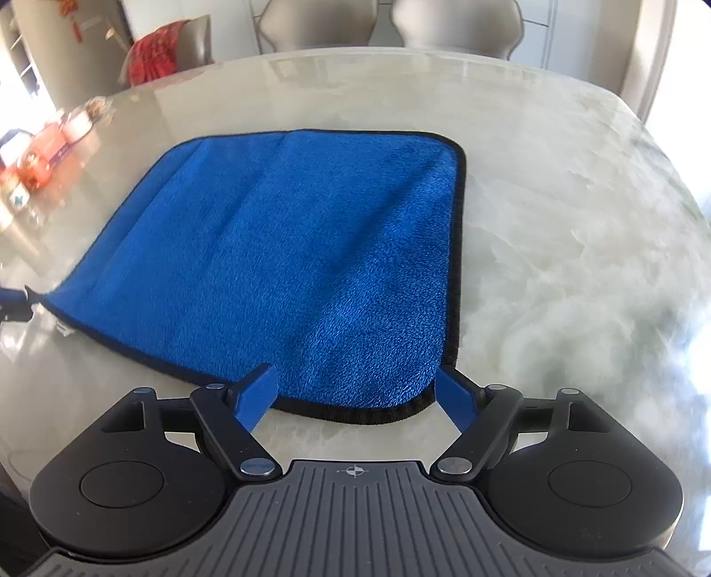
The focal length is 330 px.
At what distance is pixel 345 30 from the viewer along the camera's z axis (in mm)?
882

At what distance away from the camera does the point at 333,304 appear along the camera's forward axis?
7.80 inches

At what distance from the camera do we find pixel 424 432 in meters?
0.158

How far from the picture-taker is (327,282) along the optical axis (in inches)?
8.19

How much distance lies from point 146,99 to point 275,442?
788 mm

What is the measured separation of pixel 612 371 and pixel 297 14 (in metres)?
1.325

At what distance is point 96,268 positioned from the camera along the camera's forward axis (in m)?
0.238

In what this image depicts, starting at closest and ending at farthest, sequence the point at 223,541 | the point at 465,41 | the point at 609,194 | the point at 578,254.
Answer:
the point at 223,541
the point at 578,254
the point at 609,194
the point at 465,41

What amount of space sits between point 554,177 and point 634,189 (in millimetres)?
115

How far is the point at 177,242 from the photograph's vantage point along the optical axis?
24.2 centimetres

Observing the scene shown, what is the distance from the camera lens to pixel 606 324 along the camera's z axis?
6.97 inches

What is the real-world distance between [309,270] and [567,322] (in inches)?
6.75

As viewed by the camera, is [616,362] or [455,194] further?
[455,194]

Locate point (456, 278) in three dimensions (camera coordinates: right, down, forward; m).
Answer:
(0.062, -0.011, 0.203)

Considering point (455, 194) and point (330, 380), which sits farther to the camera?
point (455, 194)

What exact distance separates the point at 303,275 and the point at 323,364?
0.063m

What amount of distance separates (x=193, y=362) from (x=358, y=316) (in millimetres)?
106

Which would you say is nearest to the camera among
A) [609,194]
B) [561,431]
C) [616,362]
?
[561,431]

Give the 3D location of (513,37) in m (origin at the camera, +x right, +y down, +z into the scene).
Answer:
(0.499, -0.830, 0.733)

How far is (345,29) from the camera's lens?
87.9 centimetres

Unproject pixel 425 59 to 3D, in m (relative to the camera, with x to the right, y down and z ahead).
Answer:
(0.124, -0.428, 0.482)

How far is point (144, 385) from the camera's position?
0.182 meters

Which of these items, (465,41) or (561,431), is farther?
(465,41)
